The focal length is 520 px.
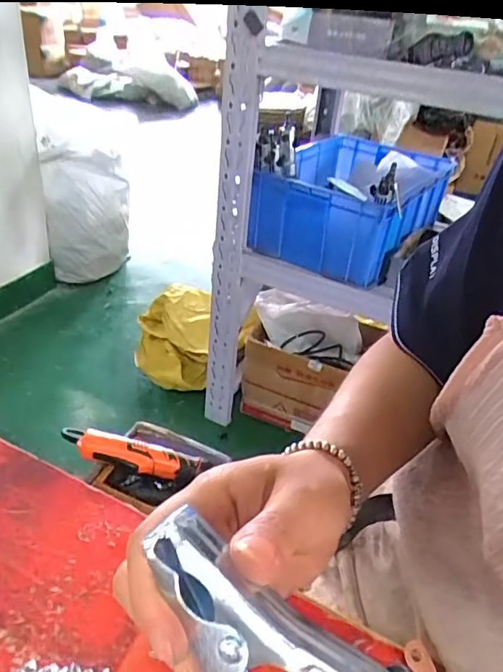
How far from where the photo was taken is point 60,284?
2343mm

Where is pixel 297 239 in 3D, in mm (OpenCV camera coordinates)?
(110, -230, 1245)

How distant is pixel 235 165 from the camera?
115.0cm

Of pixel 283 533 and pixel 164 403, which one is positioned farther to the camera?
pixel 164 403

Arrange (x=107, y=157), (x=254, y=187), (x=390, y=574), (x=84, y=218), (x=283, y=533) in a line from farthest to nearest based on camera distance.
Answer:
(x=84, y=218), (x=107, y=157), (x=254, y=187), (x=390, y=574), (x=283, y=533)

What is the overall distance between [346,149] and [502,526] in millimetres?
1581

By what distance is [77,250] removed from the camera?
2.298 metres

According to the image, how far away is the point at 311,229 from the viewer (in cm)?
120.7

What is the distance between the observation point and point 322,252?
120.6 cm

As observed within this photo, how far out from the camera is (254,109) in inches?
43.12

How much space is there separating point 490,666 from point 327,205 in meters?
1.033

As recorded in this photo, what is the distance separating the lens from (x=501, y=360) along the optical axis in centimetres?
23.9

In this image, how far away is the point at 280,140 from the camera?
1.236 meters

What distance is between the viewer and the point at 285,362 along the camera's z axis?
1.476 metres

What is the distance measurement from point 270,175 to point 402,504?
39.31 inches

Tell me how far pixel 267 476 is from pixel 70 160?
2013 mm

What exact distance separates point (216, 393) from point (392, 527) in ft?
3.977

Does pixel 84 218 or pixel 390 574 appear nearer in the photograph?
pixel 390 574

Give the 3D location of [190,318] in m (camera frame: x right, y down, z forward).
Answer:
(-0.210, -0.061, 1.780)

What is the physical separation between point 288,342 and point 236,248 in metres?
0.440

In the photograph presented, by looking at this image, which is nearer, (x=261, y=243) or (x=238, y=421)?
(x=261, y=243)

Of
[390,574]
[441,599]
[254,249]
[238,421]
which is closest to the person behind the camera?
[441,599]

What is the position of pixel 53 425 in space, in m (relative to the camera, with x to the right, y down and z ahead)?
(-0.633, 0.286, 1.658)
